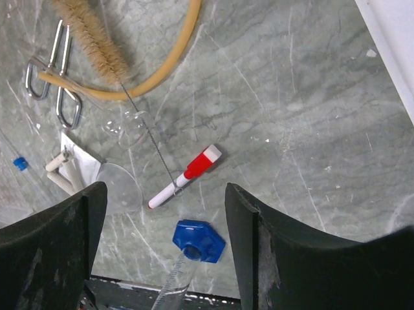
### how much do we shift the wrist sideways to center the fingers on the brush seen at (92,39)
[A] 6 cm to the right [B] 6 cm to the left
[B]

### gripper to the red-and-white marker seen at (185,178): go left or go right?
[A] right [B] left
[A]

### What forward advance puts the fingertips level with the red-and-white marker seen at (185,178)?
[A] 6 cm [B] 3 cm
[A]

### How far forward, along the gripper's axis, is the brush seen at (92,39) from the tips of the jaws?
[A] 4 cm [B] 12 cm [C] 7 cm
[B]

